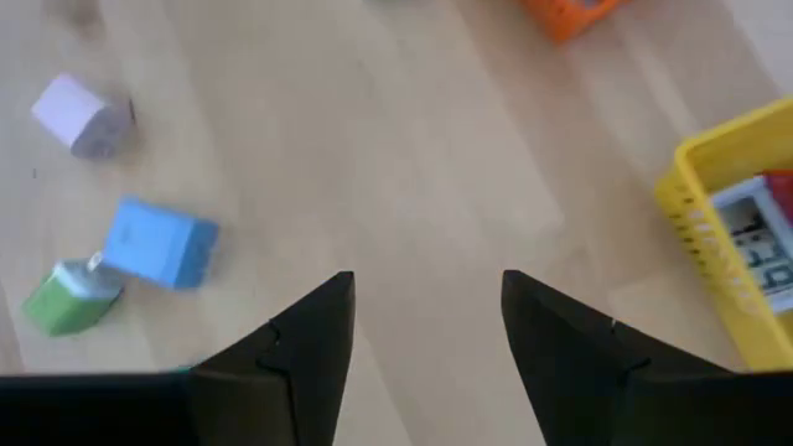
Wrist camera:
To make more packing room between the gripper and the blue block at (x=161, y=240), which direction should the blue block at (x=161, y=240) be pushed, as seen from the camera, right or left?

left

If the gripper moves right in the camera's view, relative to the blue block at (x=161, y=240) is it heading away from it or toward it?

away from it

